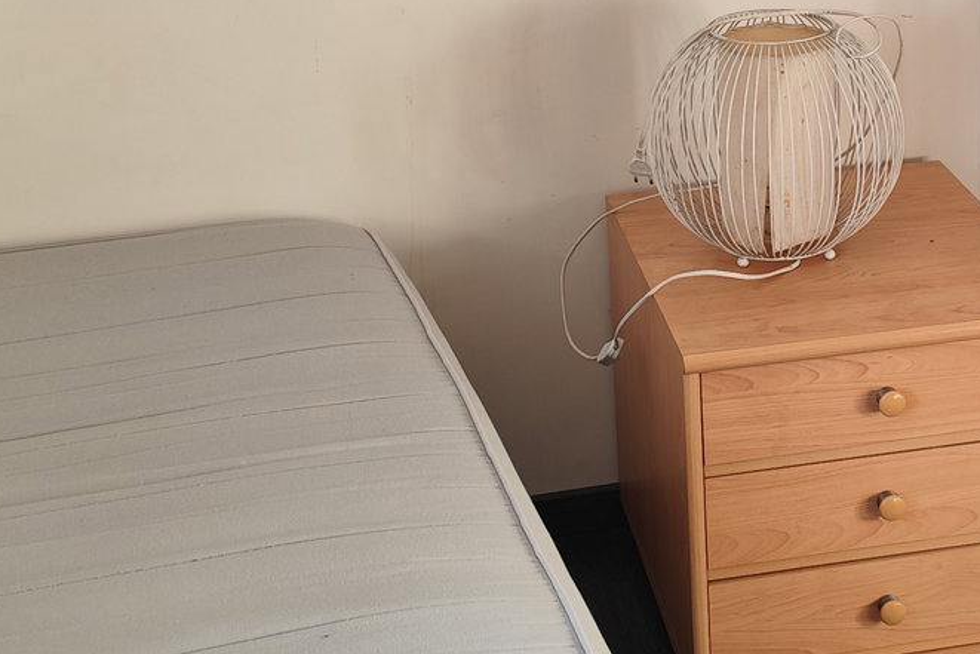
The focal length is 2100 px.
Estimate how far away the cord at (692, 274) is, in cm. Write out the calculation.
Opposite edges: (588, 361), (804, 252)
Actual size ≈ 29.7 cm
Apparent size = √((804 - 588)² + (361 - 252)²) = 242 px
Distance = focal length × actual size / apparent size = 2100 × 29.7 / 242 = 257.7 cm
